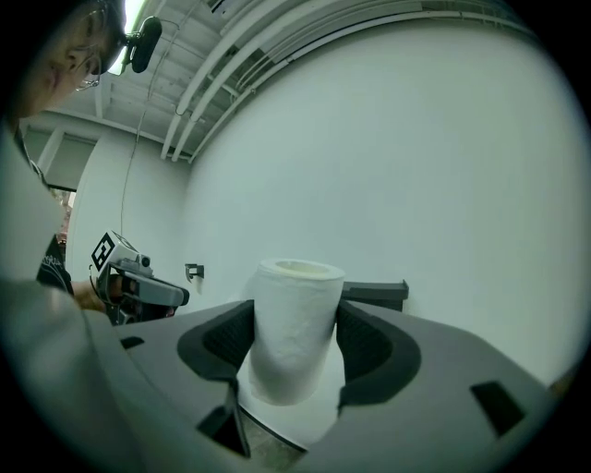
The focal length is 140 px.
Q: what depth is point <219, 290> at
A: approx. 0.72 m
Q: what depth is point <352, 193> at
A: approx. 0.37 m
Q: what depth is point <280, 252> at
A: approx. 0.49 m
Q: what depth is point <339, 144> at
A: approx. 0.40 m
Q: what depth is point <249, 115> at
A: approx. 0.86 m
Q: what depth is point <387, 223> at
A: approx. 0.30 m
